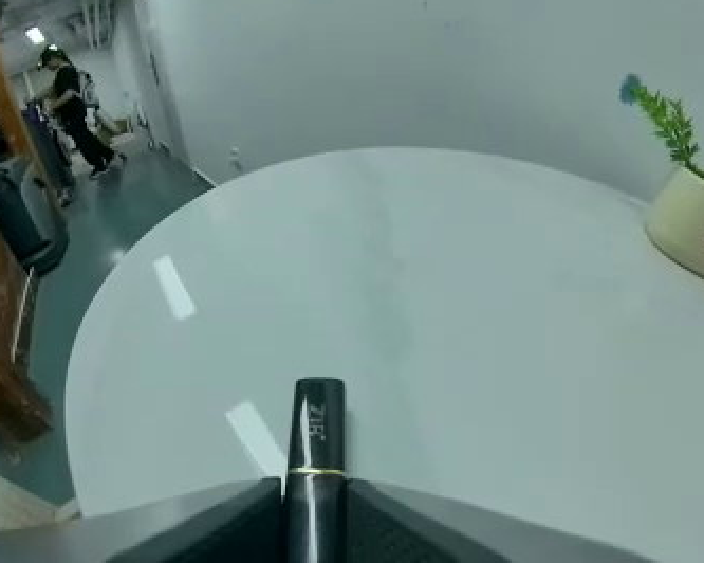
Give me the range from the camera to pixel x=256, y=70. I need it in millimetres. About 1100 millimetres
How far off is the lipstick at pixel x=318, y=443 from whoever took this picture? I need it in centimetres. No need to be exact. About 11 centimetres
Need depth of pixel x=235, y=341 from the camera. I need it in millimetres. About 156 millimetres
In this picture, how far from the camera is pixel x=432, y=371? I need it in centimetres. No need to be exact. About 14 centimetres
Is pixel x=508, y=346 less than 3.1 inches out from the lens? No
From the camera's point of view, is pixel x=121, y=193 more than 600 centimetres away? No
